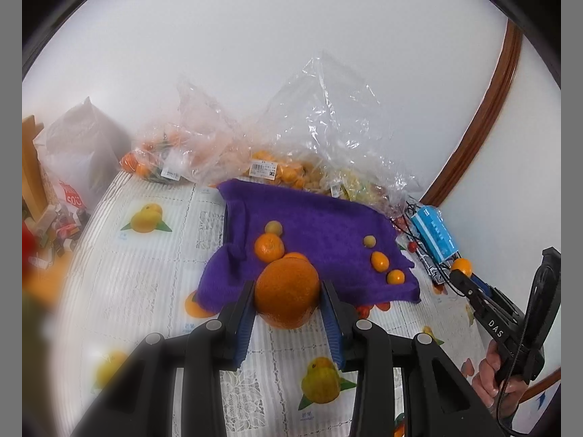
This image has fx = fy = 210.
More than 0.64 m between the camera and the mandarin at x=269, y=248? No.
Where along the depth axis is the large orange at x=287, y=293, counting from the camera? 0.101 m.
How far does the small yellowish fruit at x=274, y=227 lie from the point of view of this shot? 0.316 m.
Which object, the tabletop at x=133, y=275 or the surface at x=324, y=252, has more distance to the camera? The surface at x=324, y=252.
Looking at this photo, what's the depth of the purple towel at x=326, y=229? 0.387 m.
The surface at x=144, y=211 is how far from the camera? 0.278 m.
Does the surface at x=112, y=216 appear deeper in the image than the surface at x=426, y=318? No.
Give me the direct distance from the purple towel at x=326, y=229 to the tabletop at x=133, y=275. 0.330 m.
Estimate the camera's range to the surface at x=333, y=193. 0.438 m.
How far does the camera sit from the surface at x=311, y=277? 0.110 m.
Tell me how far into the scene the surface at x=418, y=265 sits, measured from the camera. 0.426 m.
